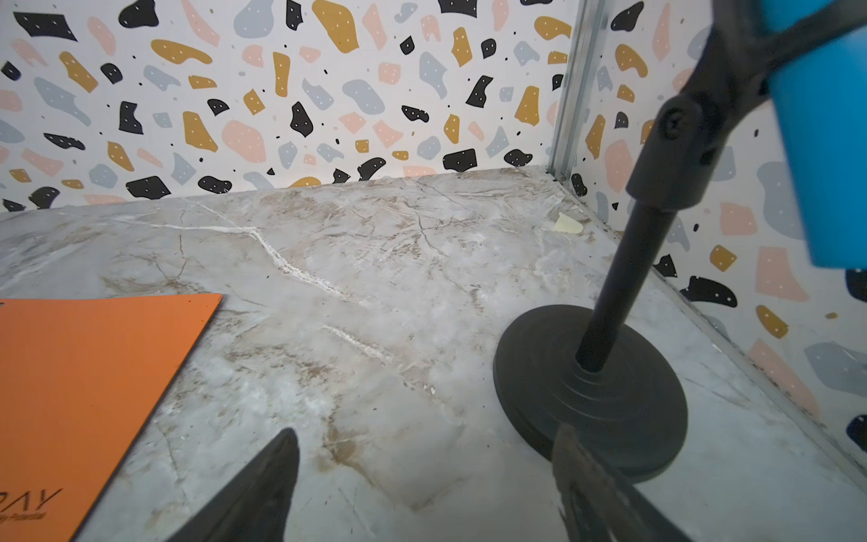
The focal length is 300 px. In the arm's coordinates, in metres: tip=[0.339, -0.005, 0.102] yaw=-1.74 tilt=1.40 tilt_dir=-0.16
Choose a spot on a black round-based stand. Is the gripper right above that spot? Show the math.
Black round-based stand: pixel (610, 399)
Spot straight below the gripper: (430, 537)
Offset right in the image ≈ 0.105 m
Offset up in the image ≈ 0.052 m
Image right, in the arm's axes = (cos(yaw), sin(yaw)) = (cos(-1.74), sin(-1.74)) = (-0.168, -0.986)
Image up, in the arm's axes = (-sin(yaw), cos(yaw)) = (0.986, -0.168)
Move = offset right · image right + offset up · image up = 0.105 · (-0.168, -0.986) + 0.052 · (0.986, -0.168) = (0.034, -0.112) m
New position = tip + move = (0.339, -0.005) + (0.034, -0.112) = (0.373, -0.117) m
Length of the move = √(0.034² + (-0.112)²) = 0.117 m
Lined up (within 0.02 m)? 0.117 ≥ 0.02, so no
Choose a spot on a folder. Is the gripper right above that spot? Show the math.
Folder: pixel (85, 375)
Spot straight below the gripper: (430, 537)
Offset right in the image ≈ -0.254 m
Offset up in the image ≈ 0.092 m
Image right, in the arm's axes = (cos(yaw), sin(yaw)) = (cos(-1.74), sin(-1.74)) = (-0.168, -0.986)
Image up, in the arm's axes = (-sin(yaw), cos(yaw)) = (0.986, -0.168)
Move = offset right · image right + offset up · image up = -0.254 · (-0.168, -0.986) + 0.092 · (0.986, -0.168) = (0.133, 0.235) m
New position = tip + move = (0.339, -0.005) + (0.133, 0.235) = (0.472, 0.230) m
Length of the move = √(0.133² + 0.235²) = 0.270 m
Lined up (within 0.02 m)? 0.270 ≥ 0.02, so no
